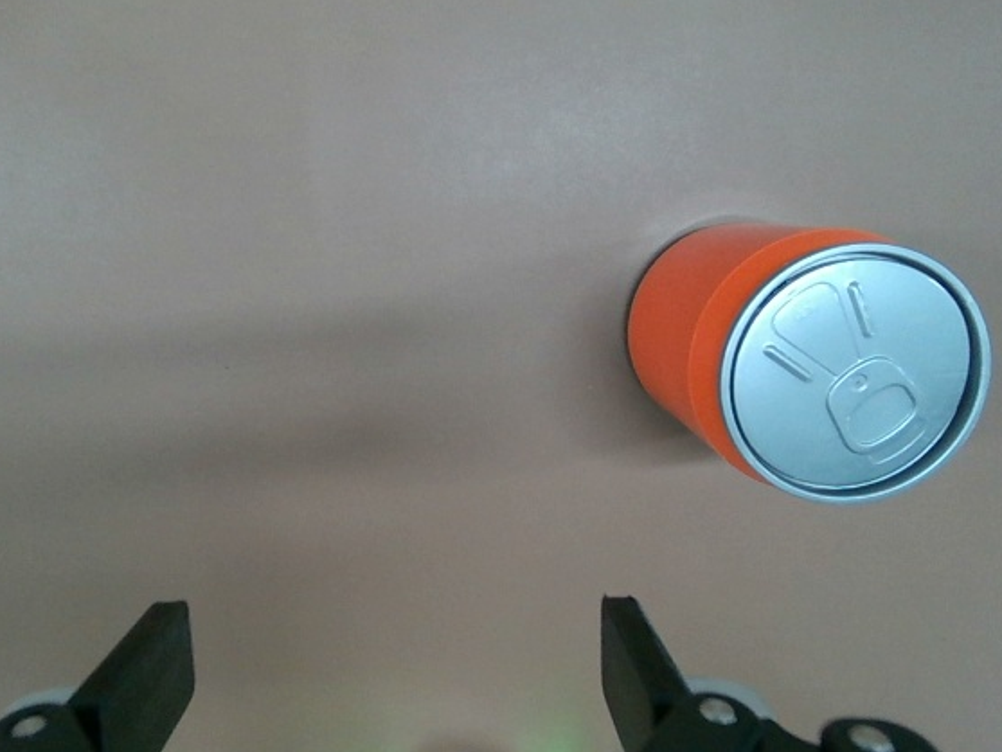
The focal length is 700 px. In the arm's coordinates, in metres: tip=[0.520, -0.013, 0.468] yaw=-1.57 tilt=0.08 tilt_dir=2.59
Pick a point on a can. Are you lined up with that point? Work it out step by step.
Can: at (808, 373)
Going straight down, the gripper lands at: (449, 324)
Offset right in the image ~ 0.226 m
Offset up in the image ~ -0.003 m
Image right, in the arm's axes = (cos(yaw), sin(yaw)) = (cos(-1.57), sin(-1.57)) = (0.001, -1.000)
Image up, in the arm's axes = (-sin(yaw), cos(yaw)) = (1.000, 0.001)
Move = offset right * image right + offset up * image up = 0.226 * (0.001, -1.000) + (-0.003) * (1.000, 0.001) = (-0.003, -0.226) m
New position = tip + move = (0.520, -0.013) + (-0.003, -0.226) = (0.517, -0.239) m
Distance to move = sqrt((-0.003)**2 + (-0.226)**2) = 0.226 m
Lined up (within 0.02 m)? 0.226 >= 0.02, so no
